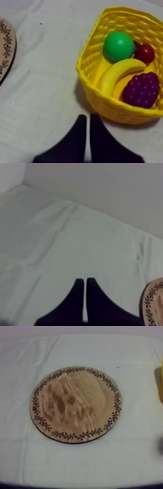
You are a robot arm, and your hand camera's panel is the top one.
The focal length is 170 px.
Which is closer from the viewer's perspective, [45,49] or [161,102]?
[161,102]

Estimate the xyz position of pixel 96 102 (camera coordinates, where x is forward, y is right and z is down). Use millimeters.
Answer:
(248, 23, 31)

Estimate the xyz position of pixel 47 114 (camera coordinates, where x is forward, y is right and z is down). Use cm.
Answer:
(29.8, -6.2, 5.9)

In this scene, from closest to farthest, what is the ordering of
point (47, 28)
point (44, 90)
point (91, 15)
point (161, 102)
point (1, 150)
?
point (1, 150), point (161, 102), point (44, 90), point (47, 28), point (91, 15)

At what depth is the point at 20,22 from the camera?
411mm

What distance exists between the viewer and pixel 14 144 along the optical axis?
26.5cm

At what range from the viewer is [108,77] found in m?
0.310

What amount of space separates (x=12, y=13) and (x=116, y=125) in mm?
406

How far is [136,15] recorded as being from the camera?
1.046 feet

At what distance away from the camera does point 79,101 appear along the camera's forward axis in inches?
12.41

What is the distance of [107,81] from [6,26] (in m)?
0.293

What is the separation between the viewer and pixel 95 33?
0.295 meters

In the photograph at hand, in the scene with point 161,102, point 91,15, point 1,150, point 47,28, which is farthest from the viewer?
point 91,15

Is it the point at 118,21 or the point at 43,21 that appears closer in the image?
the point at 118,21

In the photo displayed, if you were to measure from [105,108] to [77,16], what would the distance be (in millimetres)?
289

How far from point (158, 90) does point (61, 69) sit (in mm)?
200

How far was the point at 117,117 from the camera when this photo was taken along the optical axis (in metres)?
0.259

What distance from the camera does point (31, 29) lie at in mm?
401

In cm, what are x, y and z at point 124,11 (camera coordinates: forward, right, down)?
(31.7, 8.6, -14.5)

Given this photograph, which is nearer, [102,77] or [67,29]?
[102,77]

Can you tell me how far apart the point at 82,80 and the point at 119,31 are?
17.4cm

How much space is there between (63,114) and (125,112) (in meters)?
0.122

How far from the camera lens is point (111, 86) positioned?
0.305 m
